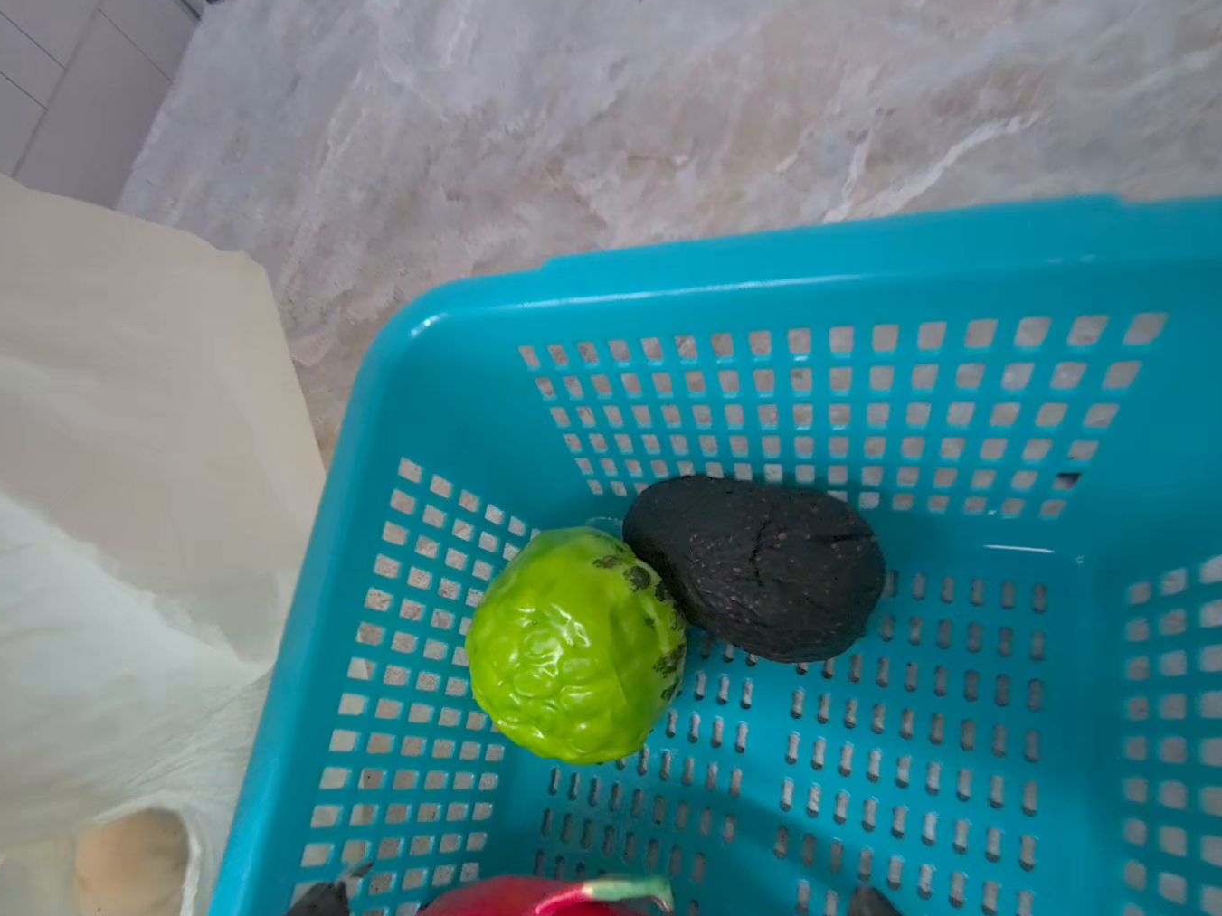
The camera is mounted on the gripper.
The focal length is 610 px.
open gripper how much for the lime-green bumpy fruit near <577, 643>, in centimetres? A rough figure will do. 7 cm
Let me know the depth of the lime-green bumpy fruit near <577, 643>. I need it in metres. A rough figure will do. 0.19 m
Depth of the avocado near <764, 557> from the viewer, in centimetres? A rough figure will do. 20 cm
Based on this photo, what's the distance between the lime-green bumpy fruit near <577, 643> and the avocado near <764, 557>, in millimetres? 65 mm
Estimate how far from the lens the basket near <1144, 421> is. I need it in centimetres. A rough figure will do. 15 cm
